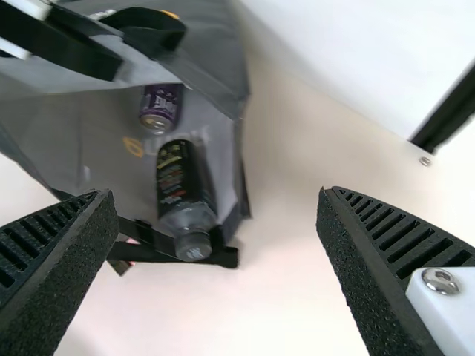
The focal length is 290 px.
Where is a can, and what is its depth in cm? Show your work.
Position in the image: (160, 106)
Endpoints: (139, 109), (181, 109)
Apparent size = 181 − 139 = 42 px
Actual size ≈ 6.4 cm
Distance = focal length × actual size ÷ apparent size = 290 × 6.4 ÷ 42 = 44.2 cm
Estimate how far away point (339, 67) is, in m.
0.45
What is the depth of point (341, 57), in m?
0.44
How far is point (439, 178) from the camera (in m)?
0.43
